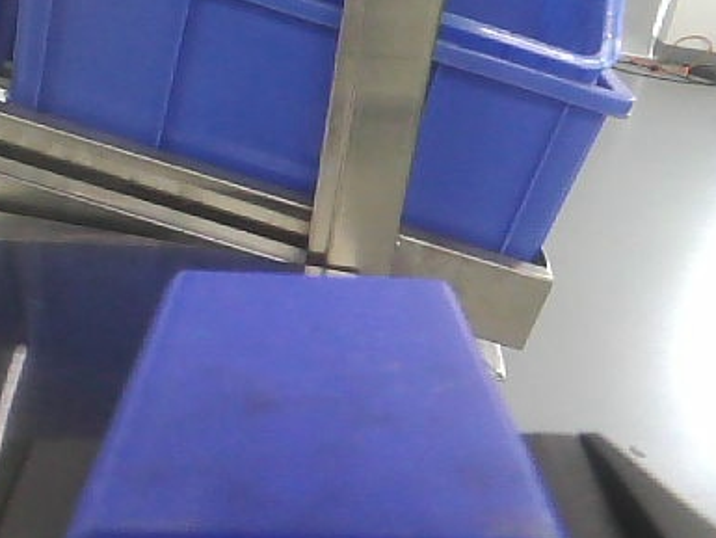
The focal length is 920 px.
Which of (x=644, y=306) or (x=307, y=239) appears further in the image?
(x=644, y=306)

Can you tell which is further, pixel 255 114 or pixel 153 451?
pixel 255 114

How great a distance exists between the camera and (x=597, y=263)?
2.44m

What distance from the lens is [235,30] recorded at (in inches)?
26.67

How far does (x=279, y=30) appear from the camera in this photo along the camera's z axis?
67.5cm

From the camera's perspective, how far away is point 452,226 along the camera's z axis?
733 millimetres

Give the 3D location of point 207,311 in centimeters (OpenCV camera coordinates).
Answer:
(-1.8, 0.5, 10.8)

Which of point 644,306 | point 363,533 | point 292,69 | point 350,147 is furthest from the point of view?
point 644,306

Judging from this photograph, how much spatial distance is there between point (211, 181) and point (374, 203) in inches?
5.33

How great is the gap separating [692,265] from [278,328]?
2.57m

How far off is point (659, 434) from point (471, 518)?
6.106 feet

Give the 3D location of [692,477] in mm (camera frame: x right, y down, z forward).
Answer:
(596, 373, 1724)

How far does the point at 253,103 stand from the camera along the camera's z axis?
2.305 ft

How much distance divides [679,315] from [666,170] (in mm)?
1000

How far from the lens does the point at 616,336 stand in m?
2.13

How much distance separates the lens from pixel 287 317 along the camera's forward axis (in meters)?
0.11

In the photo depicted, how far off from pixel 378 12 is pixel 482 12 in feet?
1.27

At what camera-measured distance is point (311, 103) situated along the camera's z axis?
2.294 ft

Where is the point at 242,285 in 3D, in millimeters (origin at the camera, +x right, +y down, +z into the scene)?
(-14, 2, 115)

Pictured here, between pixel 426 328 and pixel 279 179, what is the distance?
2.062ft

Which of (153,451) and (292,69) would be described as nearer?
(153,451)

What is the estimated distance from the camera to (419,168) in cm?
71.1

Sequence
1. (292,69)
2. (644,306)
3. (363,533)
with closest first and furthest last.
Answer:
(363,533) < (292,69) < (644,306)
